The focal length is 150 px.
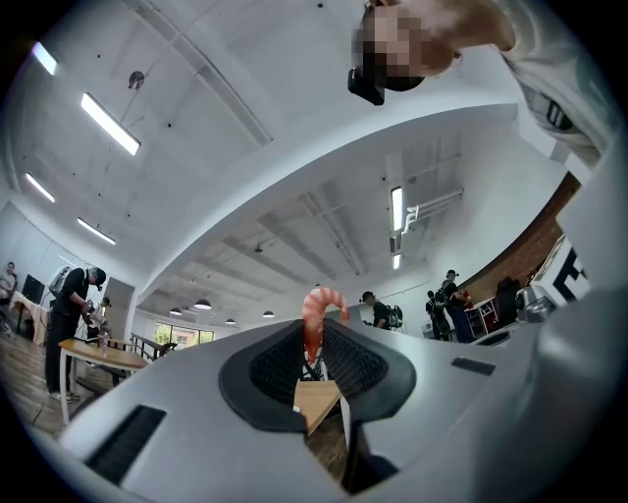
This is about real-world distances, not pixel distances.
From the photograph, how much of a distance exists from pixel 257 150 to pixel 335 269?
17.278ft

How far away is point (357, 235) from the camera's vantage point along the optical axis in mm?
4214

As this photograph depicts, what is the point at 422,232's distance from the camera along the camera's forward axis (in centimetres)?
409.0

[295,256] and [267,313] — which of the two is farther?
[267,313]

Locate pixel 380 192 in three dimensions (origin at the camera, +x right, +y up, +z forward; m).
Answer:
(1.443, 1.257, 2.957)

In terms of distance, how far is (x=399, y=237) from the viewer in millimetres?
3323

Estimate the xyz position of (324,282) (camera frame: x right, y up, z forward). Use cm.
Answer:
(50.2, -159.9, 709.7)

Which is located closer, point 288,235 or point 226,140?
point 226,140

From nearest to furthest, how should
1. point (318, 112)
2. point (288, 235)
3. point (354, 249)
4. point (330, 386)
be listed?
point (330, 386)
point (318, 112)
point (288, 235)
point (354, 249)

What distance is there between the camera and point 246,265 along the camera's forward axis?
200.56 inches

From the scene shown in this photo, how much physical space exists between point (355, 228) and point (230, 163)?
327.8cm

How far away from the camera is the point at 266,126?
5.714 feet

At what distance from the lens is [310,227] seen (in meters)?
3.884

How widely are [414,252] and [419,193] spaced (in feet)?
10.144

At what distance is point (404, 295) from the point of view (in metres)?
5.410

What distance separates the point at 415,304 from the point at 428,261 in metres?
1.887

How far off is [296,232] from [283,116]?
2719 mm

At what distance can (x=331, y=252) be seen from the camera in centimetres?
512.6

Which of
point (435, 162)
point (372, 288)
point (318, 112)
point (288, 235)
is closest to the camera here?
point (318, 112)

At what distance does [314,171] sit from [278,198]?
14.98 inches

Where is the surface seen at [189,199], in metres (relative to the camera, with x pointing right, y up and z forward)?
(-2.644, 1.062, 2.531)

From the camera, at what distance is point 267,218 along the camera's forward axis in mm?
3369

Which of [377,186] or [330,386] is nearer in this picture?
[330,386]
